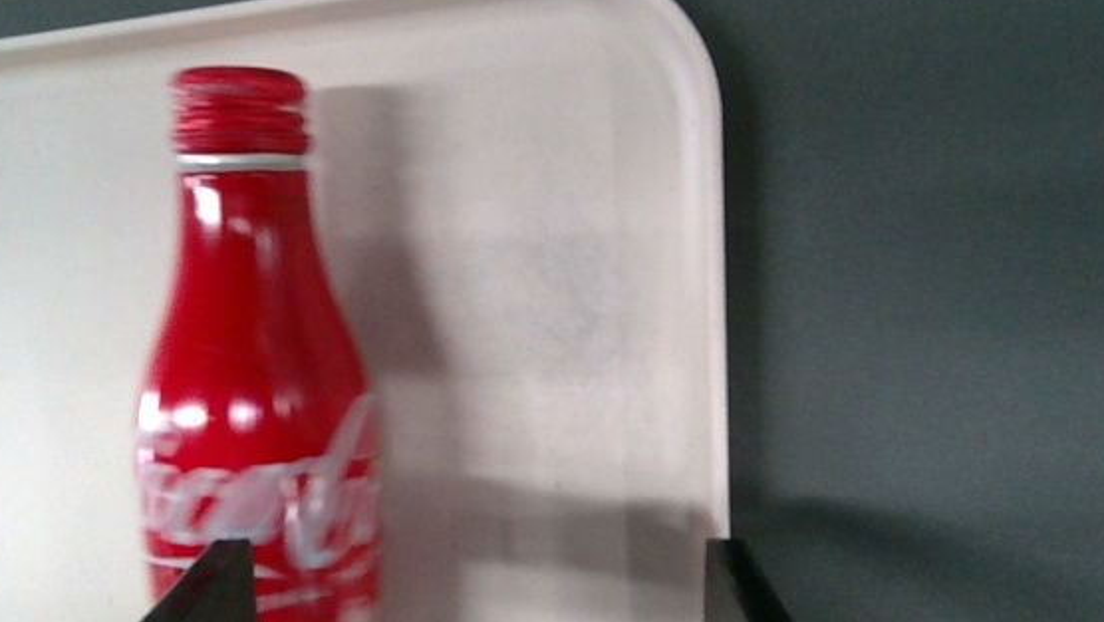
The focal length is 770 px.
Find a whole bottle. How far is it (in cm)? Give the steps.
Pixel: (257, 448)
Opposite edges: (138, 420), (377, 414)
Size in the image = √((377 - 138)² + (420 - 414)²) = 239 px
True size ≈ 5.0 cm
Distance = focal length × true size / size in the image = 770 × 5.0 / 239 = 16.1 cm
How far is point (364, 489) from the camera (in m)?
0.172
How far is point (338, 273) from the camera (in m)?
0.192
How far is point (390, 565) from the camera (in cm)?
19.7
